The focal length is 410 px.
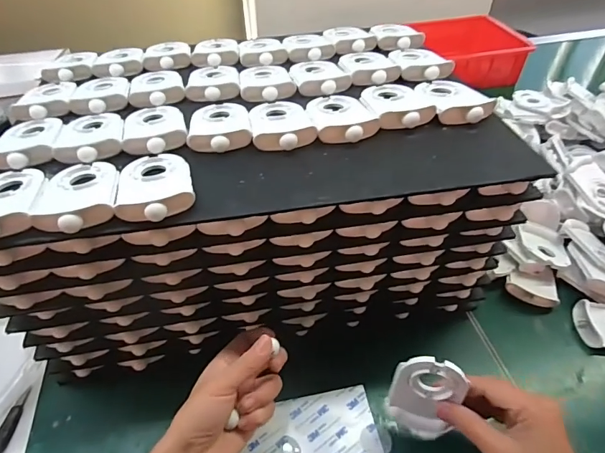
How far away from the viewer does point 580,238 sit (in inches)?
21.27

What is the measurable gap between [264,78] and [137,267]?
25.1 centimetres

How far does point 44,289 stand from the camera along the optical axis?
34.2 cm

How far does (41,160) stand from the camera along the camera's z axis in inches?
14.08

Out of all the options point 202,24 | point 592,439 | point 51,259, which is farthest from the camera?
point 202,24

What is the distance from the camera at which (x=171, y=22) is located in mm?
1555

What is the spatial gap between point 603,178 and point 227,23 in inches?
55.93

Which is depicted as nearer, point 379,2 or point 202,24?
point 379,2

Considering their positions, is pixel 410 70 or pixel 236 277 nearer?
pixel 236 277

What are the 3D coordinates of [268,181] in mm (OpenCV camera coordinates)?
(-29, -38, 346)

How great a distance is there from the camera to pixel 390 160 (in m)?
0.362

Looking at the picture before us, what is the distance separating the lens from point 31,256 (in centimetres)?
31.7

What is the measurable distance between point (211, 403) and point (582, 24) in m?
1.505

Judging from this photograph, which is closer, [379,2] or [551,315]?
[551,315]

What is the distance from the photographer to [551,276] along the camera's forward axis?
1.748 feet

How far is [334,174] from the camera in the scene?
1.147 ft

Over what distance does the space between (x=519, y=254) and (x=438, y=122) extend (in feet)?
0.772

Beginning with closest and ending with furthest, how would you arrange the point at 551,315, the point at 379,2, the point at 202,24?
the point at 551,315 < the point at 379,2 < the point at 202,24

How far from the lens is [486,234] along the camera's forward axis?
40.7 centimetres

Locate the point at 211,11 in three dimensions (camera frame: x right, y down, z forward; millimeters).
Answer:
(-354, -831, 1555)

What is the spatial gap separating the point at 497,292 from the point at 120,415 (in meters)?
0.459

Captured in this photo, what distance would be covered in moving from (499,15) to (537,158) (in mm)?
1434

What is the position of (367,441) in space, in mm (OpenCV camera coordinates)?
(62, 208, 400)
